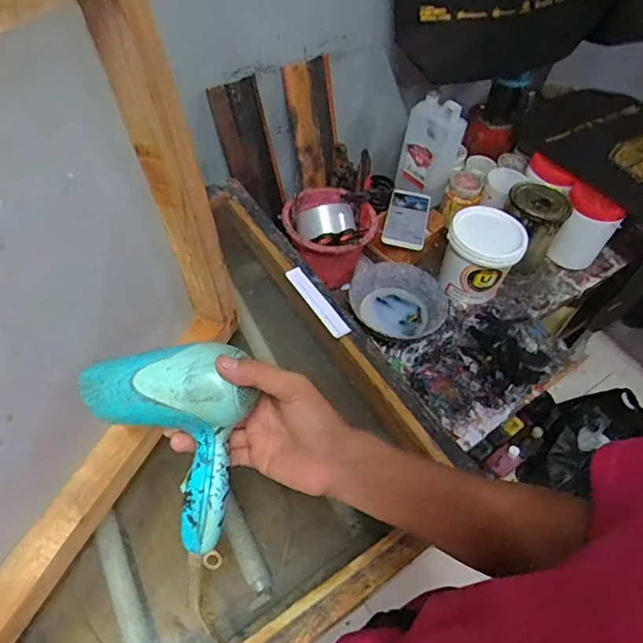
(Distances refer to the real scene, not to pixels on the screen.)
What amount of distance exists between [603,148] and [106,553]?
43.20 inches

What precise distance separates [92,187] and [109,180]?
1.8 cm

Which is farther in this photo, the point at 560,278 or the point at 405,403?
the point at 560,278

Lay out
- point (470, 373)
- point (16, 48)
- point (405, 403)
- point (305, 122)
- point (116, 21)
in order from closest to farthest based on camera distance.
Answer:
point (16, 48), point (116, 21), point (405, 403), point (470, 373), point (305, 122)

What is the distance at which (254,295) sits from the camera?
803 millimetres

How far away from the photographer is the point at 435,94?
877 millimetres

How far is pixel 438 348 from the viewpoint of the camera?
2.651 ft

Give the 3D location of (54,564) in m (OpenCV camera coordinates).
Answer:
(-0.233, 0.211, 0.431)

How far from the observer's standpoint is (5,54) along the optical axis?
29.7 centimetres

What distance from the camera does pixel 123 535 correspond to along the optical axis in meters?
0.572

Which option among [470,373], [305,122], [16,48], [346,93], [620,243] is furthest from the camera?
[620,243]

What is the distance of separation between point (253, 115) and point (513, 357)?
0.568 meters

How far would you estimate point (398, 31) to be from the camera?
0.903 metres

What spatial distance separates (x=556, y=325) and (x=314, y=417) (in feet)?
3.208

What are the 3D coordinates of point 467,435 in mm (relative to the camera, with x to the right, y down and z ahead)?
(212, 166, 719)

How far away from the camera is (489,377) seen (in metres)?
0.767

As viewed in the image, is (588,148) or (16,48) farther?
(588,148)

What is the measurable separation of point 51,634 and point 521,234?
0.823m

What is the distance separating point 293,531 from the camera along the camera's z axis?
0.592 metres

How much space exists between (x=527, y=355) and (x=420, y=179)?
41.3 centimetres

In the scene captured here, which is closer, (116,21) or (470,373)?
(116,21)

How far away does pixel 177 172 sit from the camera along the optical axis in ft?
1.412

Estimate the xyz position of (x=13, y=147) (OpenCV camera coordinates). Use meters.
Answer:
(-0.205, -0.116, 0.329)
